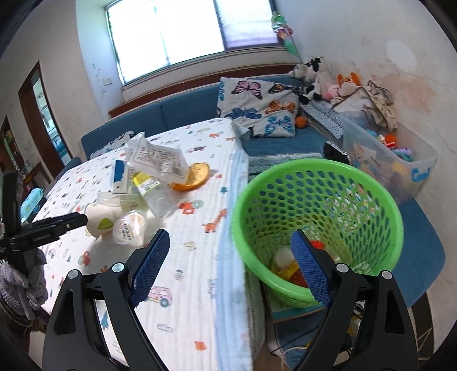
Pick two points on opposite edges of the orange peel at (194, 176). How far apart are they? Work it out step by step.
Real size ~ 7.8 cm
Opposite edges: (179, 191), (208, 164)
Apparent size = sqrt((208 - 179)**2 + (191 - 164)**2) = 40 px
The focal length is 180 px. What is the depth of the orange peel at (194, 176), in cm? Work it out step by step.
Distance from the camera = focal length * real size / apparent size = 180 * 7.8 / 40 = 35.1 cm
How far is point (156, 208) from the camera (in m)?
0.270
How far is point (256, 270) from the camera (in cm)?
18.0
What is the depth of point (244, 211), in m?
0.270
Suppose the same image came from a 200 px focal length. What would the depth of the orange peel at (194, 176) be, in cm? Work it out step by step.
Distance from the camera = focal length * real size / apparent size = 200 * 7.8 / 40 = 39.0 cm
